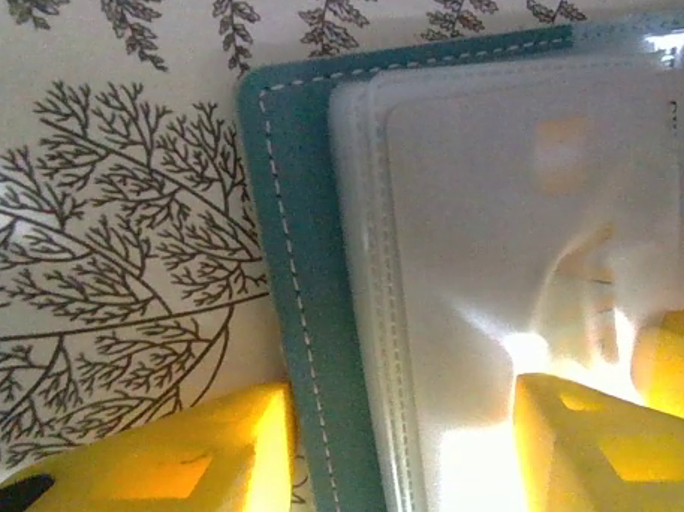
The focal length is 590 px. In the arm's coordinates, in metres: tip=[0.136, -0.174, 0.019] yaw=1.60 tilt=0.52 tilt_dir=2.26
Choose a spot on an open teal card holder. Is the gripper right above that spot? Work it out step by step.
Open teal card holder: at (292, 282)
Going straight down, the gripper lands at: (405, 405)
Error right in the picture: about -0.016 m
Error up in the picture: about 0.021 m
Picture right, in the arm's axes = (cos(yaw), sin(yaw)) = (cos(1.60), sin(1.60)) = (-0.029, 1.000)
Picture up, in the arm's axes = (-sin(yaw), cos(yaw)) = (-1.000, -0.029)
Move = error right * picture right + error up * picture up = -0.016 * (-0.029, 1.000) + 0.021 * (-1.000, -0.029) = (-0.021, -0.017) m
New position = tip + move = (0.136, -0.174) + (-0.021, -0.017) = (0.115, -0.191) m
Length of the move = sqrt((-0.021)^2 + (-0.017)^2) = 0.027 m
Lined up (within 0.02 m)? 0.027 >= 0.02, so no
